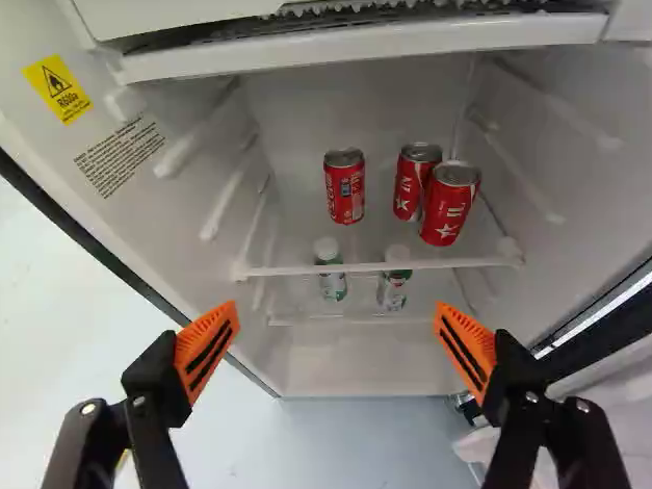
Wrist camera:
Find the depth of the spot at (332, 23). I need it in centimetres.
About 17.1 cm
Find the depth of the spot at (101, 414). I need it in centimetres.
About 9.8 cm
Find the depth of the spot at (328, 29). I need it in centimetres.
About 16.9 cm
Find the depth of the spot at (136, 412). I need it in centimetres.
About 9.8 cm
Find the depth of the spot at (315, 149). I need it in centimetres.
About 50.5 cm
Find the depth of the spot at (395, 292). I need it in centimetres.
About 42.8 cm
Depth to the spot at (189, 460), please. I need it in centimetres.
About 51.4 cm
